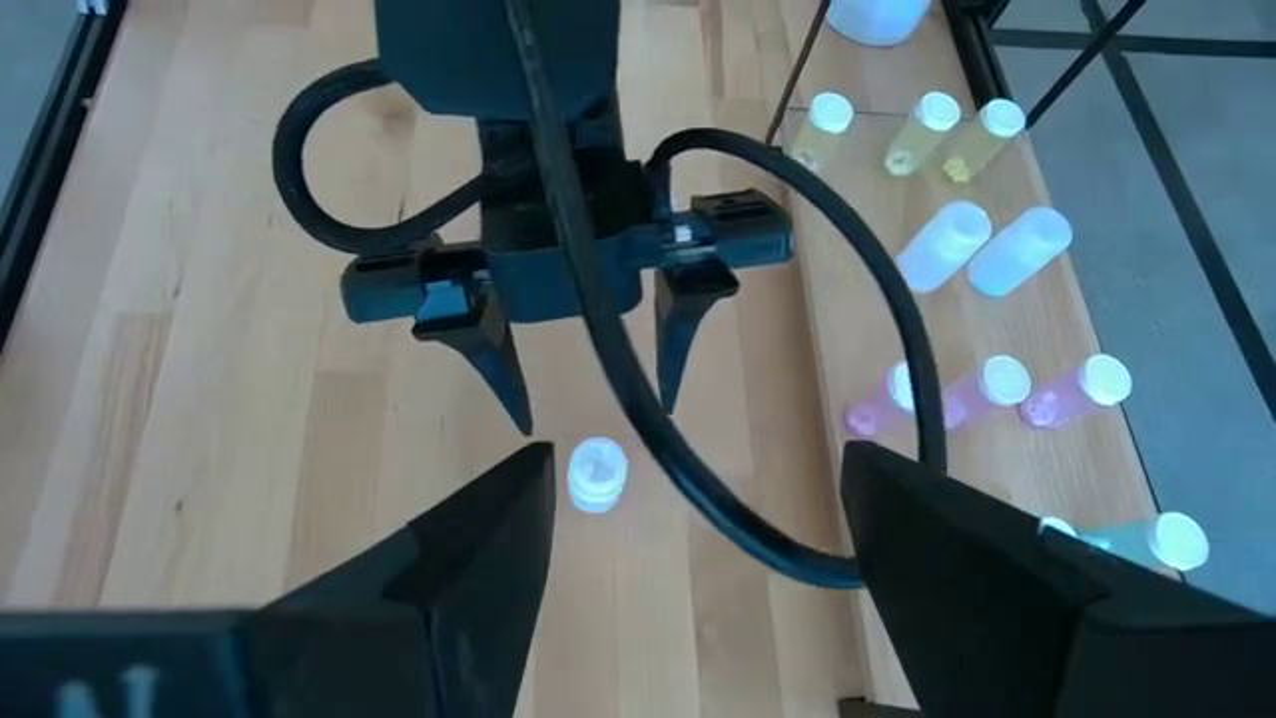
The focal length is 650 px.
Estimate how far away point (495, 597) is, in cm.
7.3
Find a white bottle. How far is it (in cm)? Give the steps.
Pixel: (1033, 238)
Endpoints: (1001, 230), (1035, 272)
Size in the image = √((1035 - 1001)² + (272 - 230)²) = 54 px
Actual size ≈ 3.3 cm
Depth = focal length · actual size / size in the image = 650 · 3.3 / 54 = 39.7 cm
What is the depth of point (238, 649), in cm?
3.5
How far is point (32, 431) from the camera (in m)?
0.386
